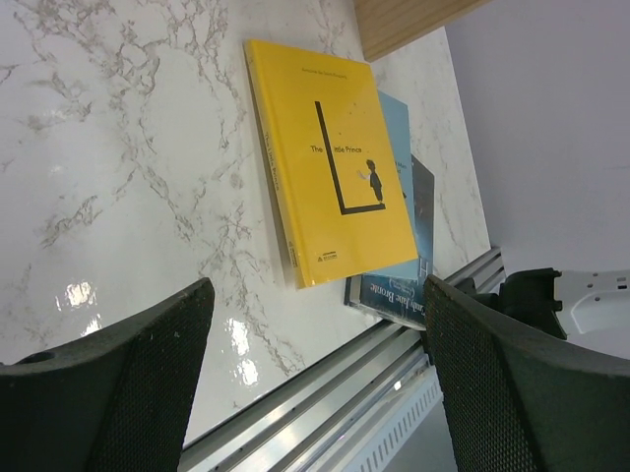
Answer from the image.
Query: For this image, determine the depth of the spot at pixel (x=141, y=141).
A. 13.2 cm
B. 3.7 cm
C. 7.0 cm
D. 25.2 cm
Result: D
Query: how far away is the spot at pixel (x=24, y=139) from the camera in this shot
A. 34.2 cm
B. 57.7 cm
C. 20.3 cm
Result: C
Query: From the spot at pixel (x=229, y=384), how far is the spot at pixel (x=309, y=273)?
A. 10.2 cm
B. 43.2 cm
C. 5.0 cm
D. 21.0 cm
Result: A
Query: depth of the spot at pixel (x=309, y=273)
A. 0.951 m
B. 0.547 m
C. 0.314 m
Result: C
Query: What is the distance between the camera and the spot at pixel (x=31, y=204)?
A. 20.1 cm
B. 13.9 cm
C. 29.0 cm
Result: A
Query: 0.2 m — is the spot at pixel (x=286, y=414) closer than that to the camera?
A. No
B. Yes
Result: A
